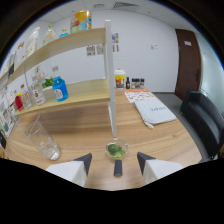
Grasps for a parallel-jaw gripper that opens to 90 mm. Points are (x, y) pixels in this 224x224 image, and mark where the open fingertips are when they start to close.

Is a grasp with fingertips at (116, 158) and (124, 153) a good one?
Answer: No

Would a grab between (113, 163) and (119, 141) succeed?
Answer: No

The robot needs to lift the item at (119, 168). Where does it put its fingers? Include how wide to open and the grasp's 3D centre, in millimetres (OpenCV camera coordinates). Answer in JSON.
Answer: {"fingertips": [[105, 162], [132, 153]], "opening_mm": 80, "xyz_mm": [21, 126, 218]}

